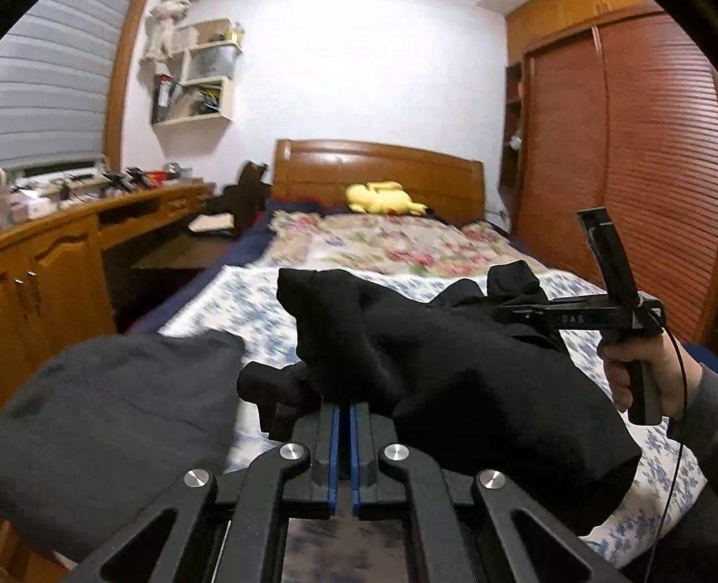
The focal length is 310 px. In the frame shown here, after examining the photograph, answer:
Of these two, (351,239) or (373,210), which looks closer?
(351,239)

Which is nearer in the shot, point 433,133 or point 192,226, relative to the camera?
point 192,226

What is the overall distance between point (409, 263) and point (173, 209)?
1.190 metres

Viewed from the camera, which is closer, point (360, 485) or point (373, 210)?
point (360, 485)

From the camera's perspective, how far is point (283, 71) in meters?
1.661

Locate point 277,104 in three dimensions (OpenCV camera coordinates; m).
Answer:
(-0.522, -1.259, 1.747)

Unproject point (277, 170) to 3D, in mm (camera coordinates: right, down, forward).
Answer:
(-511, -776, 1823)

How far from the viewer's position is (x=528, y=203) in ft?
5.381

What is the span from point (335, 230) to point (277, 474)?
1.475m

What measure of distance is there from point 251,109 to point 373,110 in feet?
2.659

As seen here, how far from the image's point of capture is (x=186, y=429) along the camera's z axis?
24.0 cm

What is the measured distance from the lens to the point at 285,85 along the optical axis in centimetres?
170.3

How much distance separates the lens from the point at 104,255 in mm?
895

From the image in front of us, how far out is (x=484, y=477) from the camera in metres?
0.066

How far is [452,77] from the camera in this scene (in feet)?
5.834

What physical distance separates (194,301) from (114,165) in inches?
52.78

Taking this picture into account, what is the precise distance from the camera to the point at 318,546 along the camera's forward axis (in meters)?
0.192

